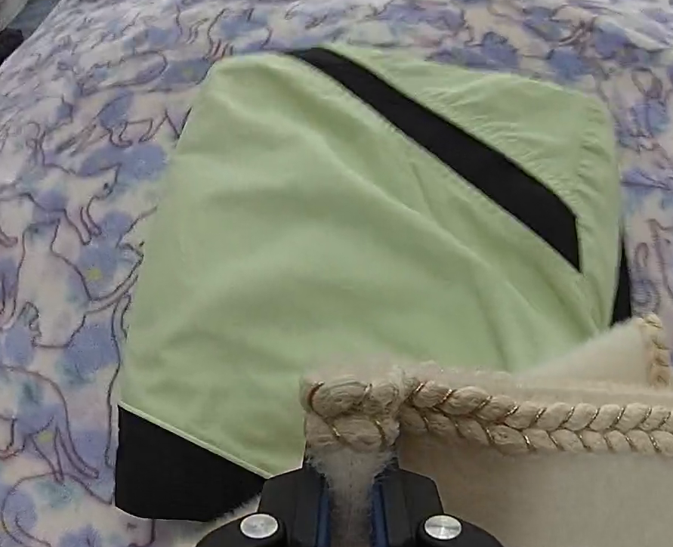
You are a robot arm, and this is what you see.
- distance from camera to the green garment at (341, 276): 22.7 cm
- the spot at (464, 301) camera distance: 21.3 cm
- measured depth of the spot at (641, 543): 10.8 cm
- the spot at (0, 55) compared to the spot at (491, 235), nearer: the spot at (491, 235)
